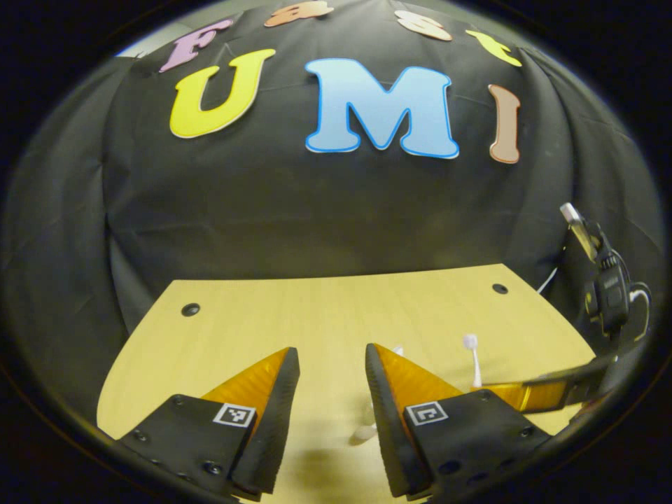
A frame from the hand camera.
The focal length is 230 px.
Who's closer to the camera, point (178, 185) or point (493, 262)?
[A] point (493, 262)
[B] point (178, 185)
[B]
Now find how far point (311, 200) is from point (493, 262).
[A] 28.7 inches
[B] 113.2 inches
[C] 71.6 inches
[D] 45.3 inches
[A]
how about point (304, 110), is it farther than 10 inches from the camera
[A] Yes
[B] No
[A]
